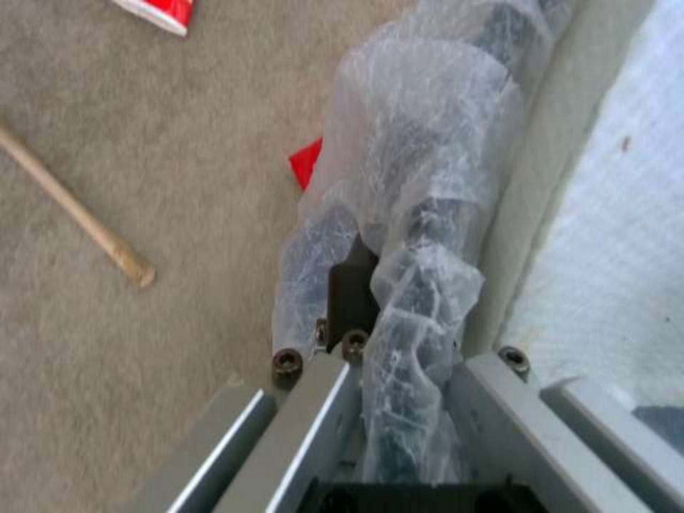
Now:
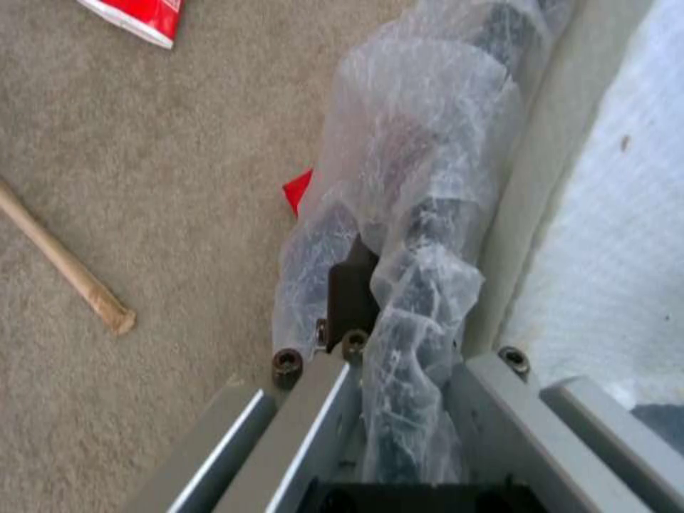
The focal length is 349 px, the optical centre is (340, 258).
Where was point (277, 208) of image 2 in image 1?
[283, 178]
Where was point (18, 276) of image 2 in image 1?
[46, 236]
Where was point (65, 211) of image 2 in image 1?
[88, 179]
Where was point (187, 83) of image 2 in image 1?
[199, 67]
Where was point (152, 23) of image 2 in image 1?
[168, 12]
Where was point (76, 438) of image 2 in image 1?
[102, 379]
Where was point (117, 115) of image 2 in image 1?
[136, 94]
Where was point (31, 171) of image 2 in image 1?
[57, 142]
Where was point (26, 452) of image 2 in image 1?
[57, 391]
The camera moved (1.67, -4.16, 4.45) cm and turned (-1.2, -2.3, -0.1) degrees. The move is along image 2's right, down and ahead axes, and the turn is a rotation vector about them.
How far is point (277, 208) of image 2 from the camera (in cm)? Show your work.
Same point in image 1: (283, 178)
Lens distortion: small, but non-square pixels can throw off triangulation
Estimated depth ≈ 39.1 cm
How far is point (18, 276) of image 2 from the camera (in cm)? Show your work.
Same point in image 1: (46, 236)
Lens distortion: small
Without the rotation = (46, 236) rotated by (1.2, 2.3, 0.1) degrees = (69, 229)
Shift in x = 69 − 18 = 51 px
Pixels from centre = 69 − 340 = -271 px
Depth = (focal length × move right − pixels from centre × move ahead) ÷ shift = (349 × 1.67 − (-271) × 4.45) ÷ 51 = (582.83 − (-1205.95)) ÷ 51 = 1788.78 ÷ 51 = 35.1 cm
